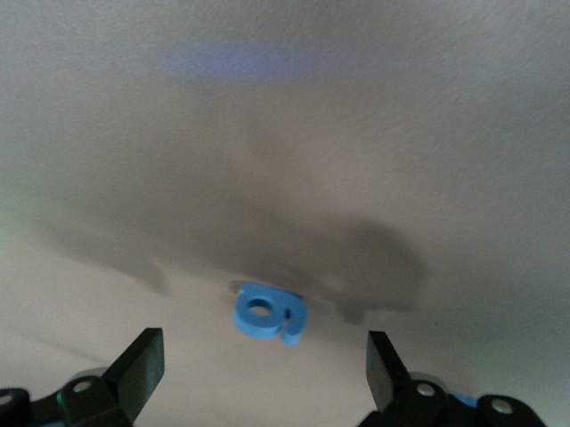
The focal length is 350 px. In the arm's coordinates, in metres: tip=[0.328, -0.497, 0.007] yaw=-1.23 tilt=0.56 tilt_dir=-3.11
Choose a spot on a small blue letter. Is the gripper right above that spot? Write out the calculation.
Small blue letter: at (286, 307)
Going straight down, the gripper lands at: (273, 319)
Gap right in the picture ≈ 0.008 m
Gap up in the picture ≈ 0.020 m
Picture right, in the arm's axes = (cos(yaw), sin(yaw)) = (cos(-1.23), sin(-1.23)) = (0.334, -0.942)
Picture up, in the arm's axes = (-sin(yaw), cos(yaw)) = (0.942, 0.334)
Move = gap right × picture right + gap up × picture up = 0.008 × (0.334, -0.942) + 0.020 × (0.942, 0.334) = (0.022, -0.001) m
New position = tip + move = (0.328, -0.497) + (0.022, -0.001) = (0.350, -0.498) m
Length of the move = √(0.022² + (-0.001)²) = 0.022 m
Lined up (within 0.02 m)? 0.022 ≥ 0.02, so no
